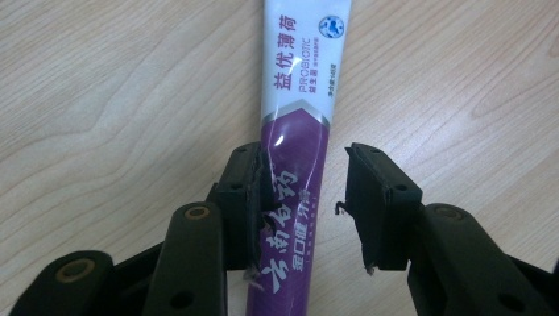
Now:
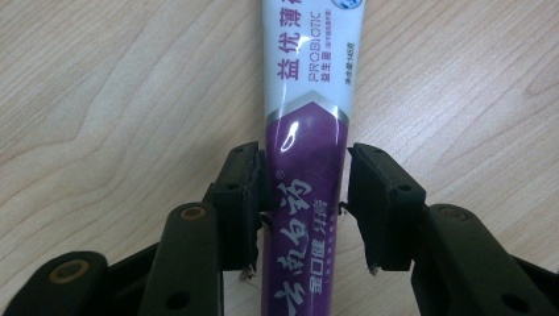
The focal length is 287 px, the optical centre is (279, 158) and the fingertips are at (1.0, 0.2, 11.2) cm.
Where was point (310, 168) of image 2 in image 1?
[297, 162]
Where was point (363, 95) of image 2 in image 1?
[342, 108]
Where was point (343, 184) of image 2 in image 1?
[330, 180]
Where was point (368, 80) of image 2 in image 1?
[347, 96]
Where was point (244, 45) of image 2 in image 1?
[246, 60]
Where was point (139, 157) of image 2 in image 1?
[146, 149]
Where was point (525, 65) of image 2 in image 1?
[470, 93]
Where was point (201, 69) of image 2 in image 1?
[208, 77]
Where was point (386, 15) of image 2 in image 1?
[363, 45]
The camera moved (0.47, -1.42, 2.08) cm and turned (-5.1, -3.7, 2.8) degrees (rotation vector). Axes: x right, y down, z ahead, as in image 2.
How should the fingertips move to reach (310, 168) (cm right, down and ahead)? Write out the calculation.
Match in image 1: (297, 162)
Lens distortion: small
With the camera's turn undone = (297, 162) rotated by (5.1, 3.7, -2.8) degrees = (315, 135)
Shift in y = 135 - 168 = -33 px
Pixels from centre = 135 - 158 = -23 px
Depth = (focal length * move down - pixels from centre * move ahead) / shift = (287 * (-1.42) - (-23) * 2.08) / (-33) = (-407.54 - (-47.84)) / (-33) = -359.7 / (-33) = 10.9 cm
Right of the camera = (x - centre x) * depth / focal length = (310 - 279) * 10.9 / 287 = 1.2 cm
Down from the camera = (y - centre y) * depth / focal length = (168 - 158) * 10.9 / 287 = 0.4 cm
From the fingertips = (right, down, depth) - fingertips = (1.2, 0.4, 10.9) - (1.0, 0.2, 11.2) = (0.2, 0.2, -0.3) cm
Between the fingers? yes
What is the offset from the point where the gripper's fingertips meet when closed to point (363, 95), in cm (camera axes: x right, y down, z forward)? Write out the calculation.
Match in image 1: (342, 108)
Lens distortion: small
With the camera's turn undone = (342, 108) rotated by (5.1, 3.7, -2.8) degrees = (360, 77)
Shift in y = 77 - 95 = -18 px
Pixels from centre = 77 - 158 = -81 px
Depth = (focal length * move down - pixels from centre * move ahead) / shift = (287 * (-1.42) - (-81) * 2.08) / (-18) = (-407.54 - (-168.48)) / (-18) = -239.06 / (-18) = 13.3 cm
Right of the camera = (x - centre x) * depth / focal length = (363 - 279) * 13.3 / 287 = 3.9 cm
Down from the camera = (y - centre y) * depth / focal length = (95 - 158) * 13.3 / 287 = -2.9 cm
From the fingertips = (right, down, depth) - fingertips = (3.9, -2.9, 13.3) - (1.0, 0.2, 11.2) = (2.9, -3.1, 2.1) cm
Between the fingers? no
